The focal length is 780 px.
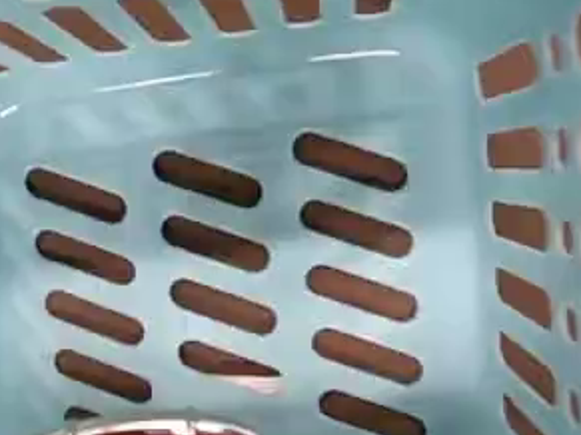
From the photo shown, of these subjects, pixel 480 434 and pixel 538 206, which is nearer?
pixel 538 206

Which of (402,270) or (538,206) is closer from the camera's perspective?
(538,206)

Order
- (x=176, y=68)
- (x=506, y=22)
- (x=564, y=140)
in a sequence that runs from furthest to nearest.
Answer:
(x=176, y=68), (x=506, y=22), (x=564, y=140)

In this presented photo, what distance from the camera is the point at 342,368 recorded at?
0.858ft

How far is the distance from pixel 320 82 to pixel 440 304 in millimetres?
81

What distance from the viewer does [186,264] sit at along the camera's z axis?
0.262 metres

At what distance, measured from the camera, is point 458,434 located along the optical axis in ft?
0.856

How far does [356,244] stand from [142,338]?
0.080 m

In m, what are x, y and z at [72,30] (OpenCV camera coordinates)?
(-0.058, -0.049, 0.207)

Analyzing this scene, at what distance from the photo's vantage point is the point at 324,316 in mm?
261

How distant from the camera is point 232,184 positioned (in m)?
0.259

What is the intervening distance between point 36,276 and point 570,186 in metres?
0.176

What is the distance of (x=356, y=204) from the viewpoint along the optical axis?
257 mm

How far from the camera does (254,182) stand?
0.848 ft

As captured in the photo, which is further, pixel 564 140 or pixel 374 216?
pixel 374 216

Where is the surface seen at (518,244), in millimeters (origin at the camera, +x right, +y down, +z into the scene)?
(61, 8, 218)

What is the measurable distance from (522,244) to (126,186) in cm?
12.7

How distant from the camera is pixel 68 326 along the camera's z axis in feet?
0.875

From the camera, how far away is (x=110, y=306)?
265 mm

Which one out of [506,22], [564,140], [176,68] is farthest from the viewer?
[176,68]

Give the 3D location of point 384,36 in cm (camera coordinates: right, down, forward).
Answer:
(2.7, -5.3, 24.3)

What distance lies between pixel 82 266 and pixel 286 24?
10.7 centimetres
